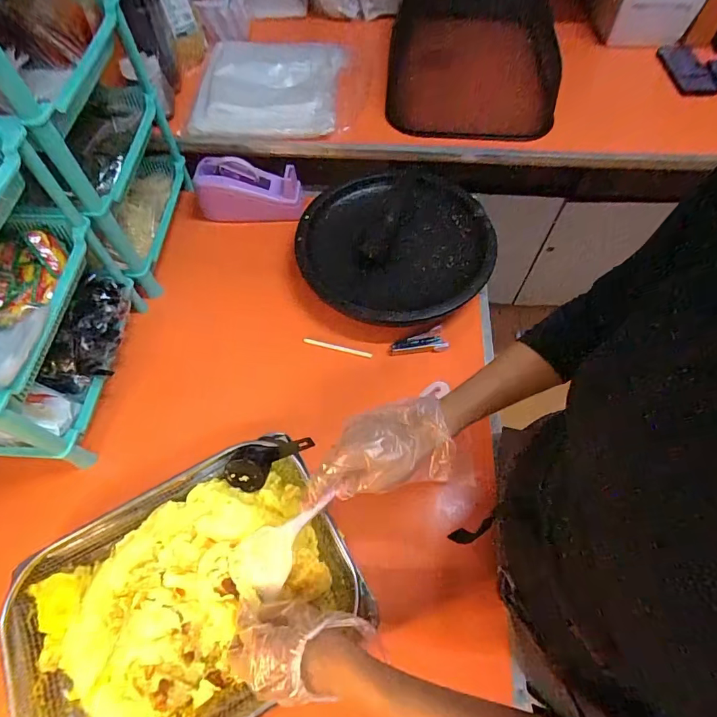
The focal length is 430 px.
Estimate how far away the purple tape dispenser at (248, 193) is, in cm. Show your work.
Opposite edges: (193, 190), (303, 190)
Physical size parallel to the image plane: about 21.1 cm
Size in pixels = 303 - 193 = 110 px
Distance from the camera = focal length * physical size / size in pixels = 430 * 21.1 / 110 = 82.5 cm
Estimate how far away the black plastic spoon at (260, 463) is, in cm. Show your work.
Opposite edges: (242, 491), (309, 437)
Physical size parallel to the image plane: about 11.0 cm
Size in pixels = sqrt((309 - 242)^2 + (491 - 437)^2) = 86 px
Distance from the camera = focal length * physical size / size in pixels = 430 * 11.0 / 86 = 55.0 cm
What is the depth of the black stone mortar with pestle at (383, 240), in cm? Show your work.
Opposite edges: (294, 248), (497, 248)
Physical size parallel to the image plane: about 36.8 cm
Size in pixels = 497 - 294 = 203 px
Distance from the camera = focal length * physical size / size in pixels = 430 * 36.8 / 203 = 78.0 cm
